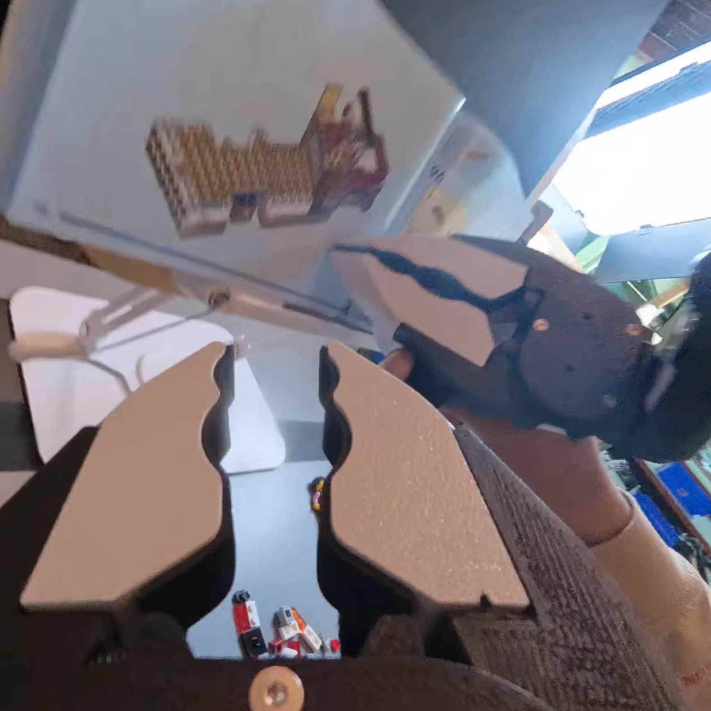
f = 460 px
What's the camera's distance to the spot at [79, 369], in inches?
11.9

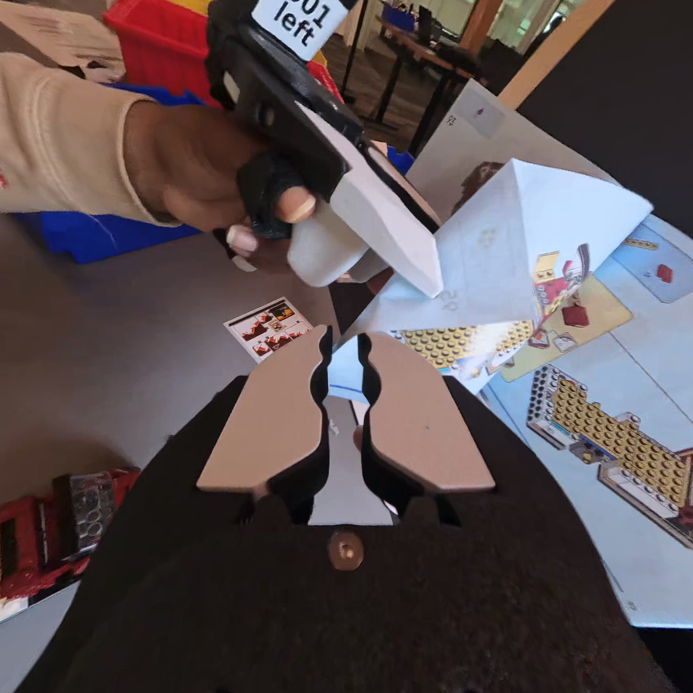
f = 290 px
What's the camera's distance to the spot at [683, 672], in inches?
14.7

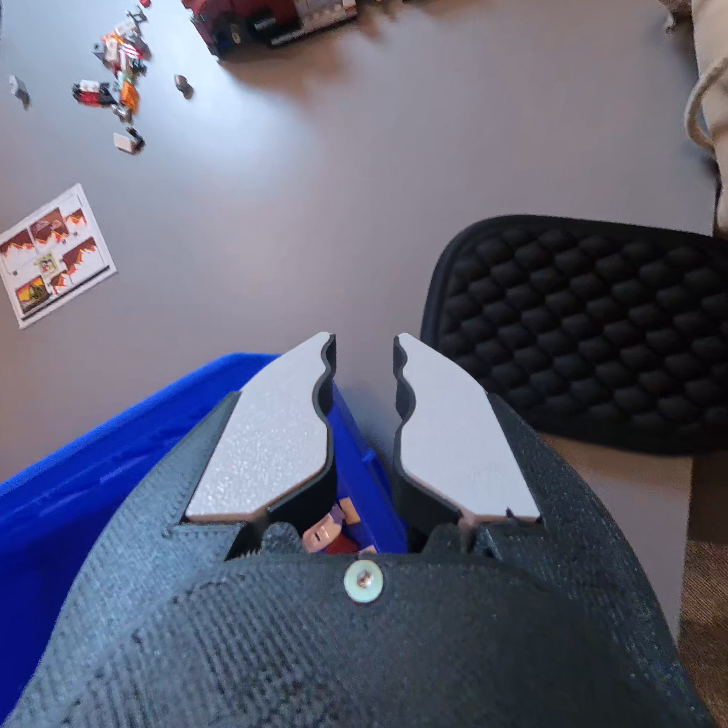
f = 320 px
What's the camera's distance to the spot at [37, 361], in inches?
10.4

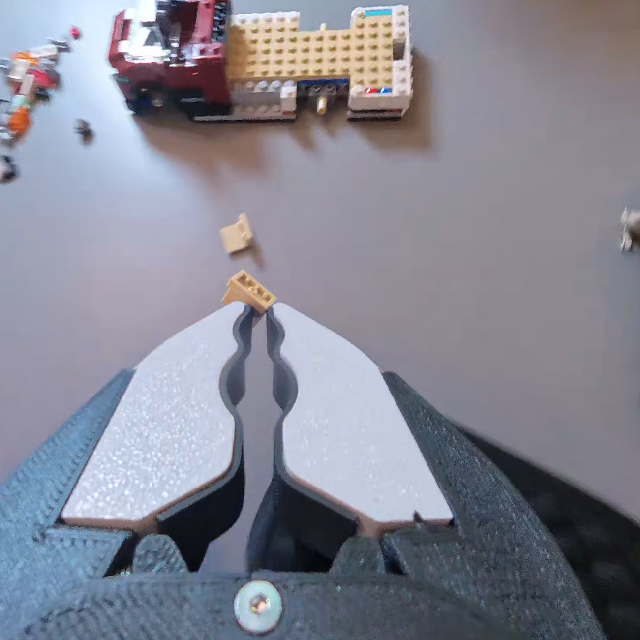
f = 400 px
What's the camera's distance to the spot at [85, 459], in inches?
2.6

